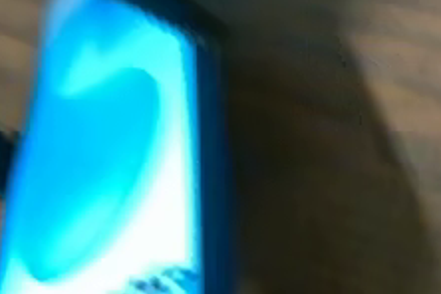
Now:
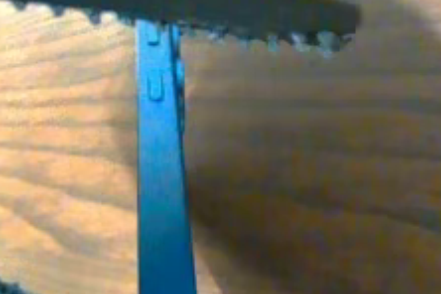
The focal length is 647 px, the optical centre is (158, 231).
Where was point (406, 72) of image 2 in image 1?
out of view
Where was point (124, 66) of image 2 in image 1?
out of view
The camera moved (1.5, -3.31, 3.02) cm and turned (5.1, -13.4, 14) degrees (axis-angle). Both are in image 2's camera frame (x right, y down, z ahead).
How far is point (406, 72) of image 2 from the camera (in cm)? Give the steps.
Match in image 1: out of view, so can't triangulate
Estimated depth ≈ 15.4 cm
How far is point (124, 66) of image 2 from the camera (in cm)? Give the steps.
Match in image 1: out of view, so can't triangulate
Estimated depth ≈ 24.0 cm
